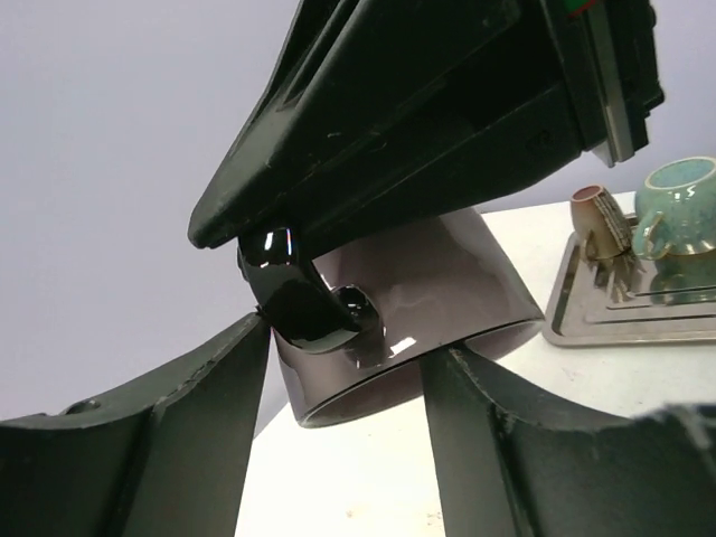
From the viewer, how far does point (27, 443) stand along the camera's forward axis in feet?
0.147

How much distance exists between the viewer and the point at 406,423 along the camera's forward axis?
0.533 m

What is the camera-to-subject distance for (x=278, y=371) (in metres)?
0.728

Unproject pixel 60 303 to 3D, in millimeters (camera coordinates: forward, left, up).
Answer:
(538, 364, -37)

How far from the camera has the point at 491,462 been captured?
2.68 inches

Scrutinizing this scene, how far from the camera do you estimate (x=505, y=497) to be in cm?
6.3

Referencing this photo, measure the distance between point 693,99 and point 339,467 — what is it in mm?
688

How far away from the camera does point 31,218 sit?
51.7 cm

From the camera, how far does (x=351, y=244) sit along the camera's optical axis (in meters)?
0.124

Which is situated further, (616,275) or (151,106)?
(151,106)

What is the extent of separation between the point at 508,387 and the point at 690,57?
2.359 feet

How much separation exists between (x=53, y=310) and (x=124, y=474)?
0.581m

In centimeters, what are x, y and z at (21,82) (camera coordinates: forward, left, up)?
(50.4, 38.7, 22.2)

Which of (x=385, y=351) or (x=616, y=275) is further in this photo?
(x=616, y=275)

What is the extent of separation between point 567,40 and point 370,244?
6.4cm

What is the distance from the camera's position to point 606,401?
417 millimetres

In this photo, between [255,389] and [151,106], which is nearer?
[255,389]

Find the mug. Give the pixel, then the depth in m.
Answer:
[448,281], 0.110 m
